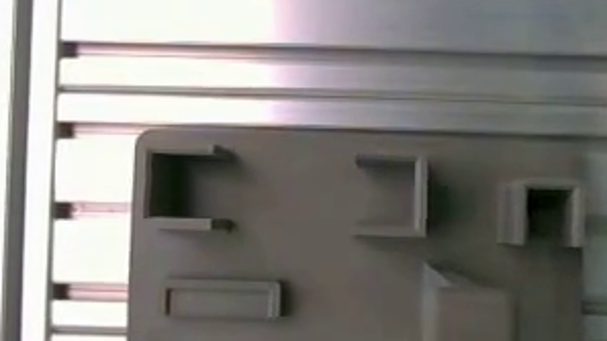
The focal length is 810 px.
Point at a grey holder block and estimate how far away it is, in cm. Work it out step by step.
Location: (467, 317)
Endpoints: (422, 323), (514, 323)
Span in pixels = 514 - 422 = 92 px
True span ~ 2.8 cm
Depth = focal length * true span / span in pixels = 810 * 2.8 / 92 = 24.7 cm
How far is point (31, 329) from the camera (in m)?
0.395
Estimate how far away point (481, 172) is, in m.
0.392
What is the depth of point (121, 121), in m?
0.400
